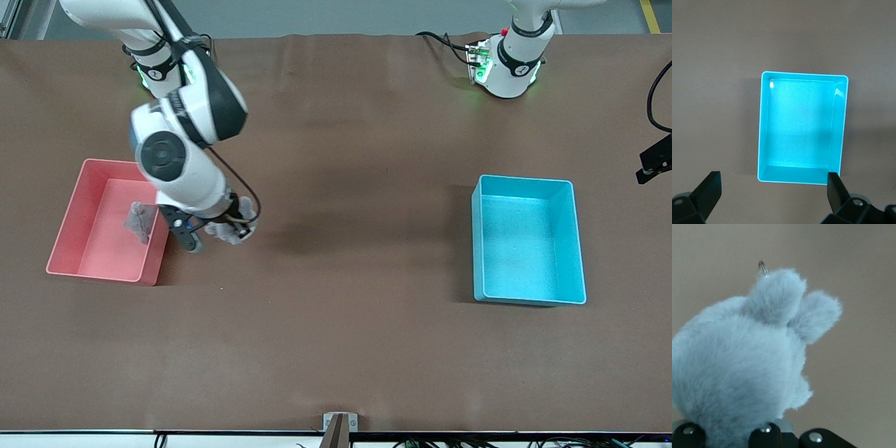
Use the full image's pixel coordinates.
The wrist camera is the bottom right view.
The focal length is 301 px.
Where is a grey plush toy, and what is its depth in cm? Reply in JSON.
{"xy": [733, 360], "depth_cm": 12.2}
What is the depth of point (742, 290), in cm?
34.1
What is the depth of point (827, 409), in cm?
37.6
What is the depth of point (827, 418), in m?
0.378
